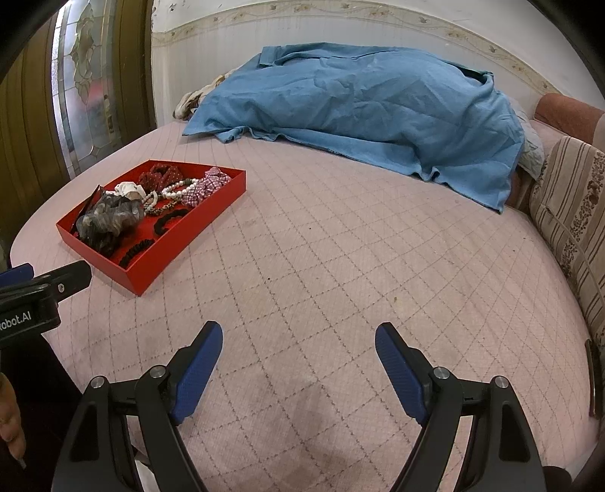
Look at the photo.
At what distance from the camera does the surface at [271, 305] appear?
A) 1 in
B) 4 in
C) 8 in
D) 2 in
C) 8 in
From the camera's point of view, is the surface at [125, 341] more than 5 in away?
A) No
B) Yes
B) Yes
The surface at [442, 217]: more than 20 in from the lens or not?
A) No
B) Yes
A) No
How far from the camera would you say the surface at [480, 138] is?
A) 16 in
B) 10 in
A) 16 in
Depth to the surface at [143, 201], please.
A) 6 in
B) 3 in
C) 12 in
C) 12 in
